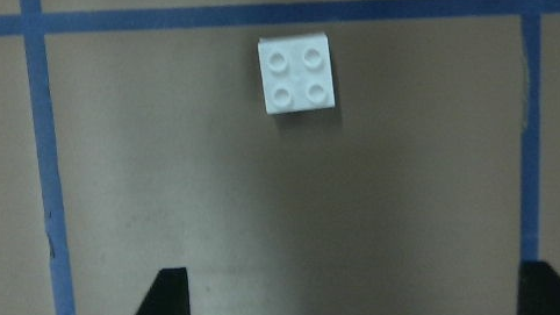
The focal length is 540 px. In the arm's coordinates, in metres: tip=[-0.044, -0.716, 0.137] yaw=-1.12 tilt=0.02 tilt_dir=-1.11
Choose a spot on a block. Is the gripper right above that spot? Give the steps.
Block: at (299, 77)
Spot straight below the gripper: (328, 172)
Offset right in the picture ≈ -0.015 m
Offset up in the picture ≈ 0.050 m
Picture right, in the arm's axes = (cos(yaw), sin(yaw)) = (cos(-1.12), sin(-1.12)) = (0.436, -0.900)
Picture up, in the arm's axes = (-sin(yaw), cos(yaw)) = (0.900, 0.436)
Move = offset right * picture right + offset up * picture up = -0.015 * (0.436, -0.900) + 0.050 * (0.900, 0.436) = (0.038, 0.035) m
New position = tip + move = (-0.044, -0.716) + (0.038, 0.035) = (-0.006, -0.681) m
Distance to move = sqrt(0.038^2 + 0.035^2) = 0.052 m
Lined up (within 0.02 m)? 0.052 >= 0.02, so no
